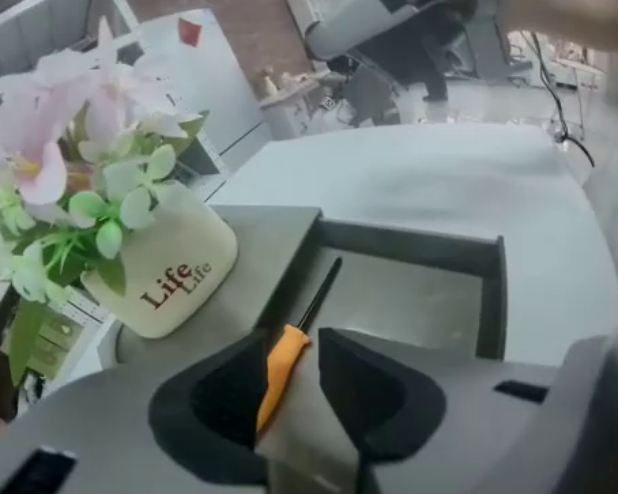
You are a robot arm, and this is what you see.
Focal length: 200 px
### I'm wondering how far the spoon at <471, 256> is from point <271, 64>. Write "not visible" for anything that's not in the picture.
not visible

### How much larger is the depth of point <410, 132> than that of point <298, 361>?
16.7 centimetres

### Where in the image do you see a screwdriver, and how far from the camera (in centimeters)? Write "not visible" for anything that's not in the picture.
<279, 364>, 13.3 centimetres

